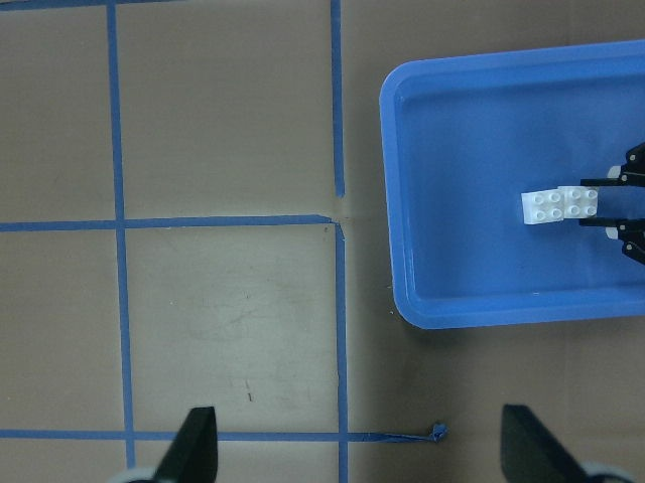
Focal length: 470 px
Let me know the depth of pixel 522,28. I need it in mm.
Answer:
478
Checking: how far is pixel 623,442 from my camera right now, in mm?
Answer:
493
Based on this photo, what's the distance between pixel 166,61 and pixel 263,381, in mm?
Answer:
364
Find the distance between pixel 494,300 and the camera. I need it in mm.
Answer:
487
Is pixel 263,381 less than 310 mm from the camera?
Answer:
no
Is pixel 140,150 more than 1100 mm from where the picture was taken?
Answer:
no
